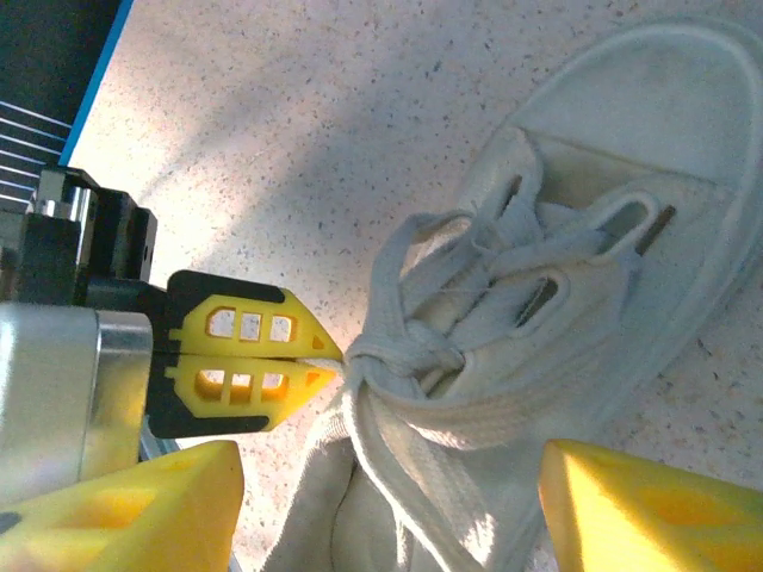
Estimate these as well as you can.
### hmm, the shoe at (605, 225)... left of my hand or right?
right

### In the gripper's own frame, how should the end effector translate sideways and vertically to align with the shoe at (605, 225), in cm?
6.1 cm to the right / 3.1 cm up

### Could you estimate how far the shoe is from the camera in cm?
13.0 cm

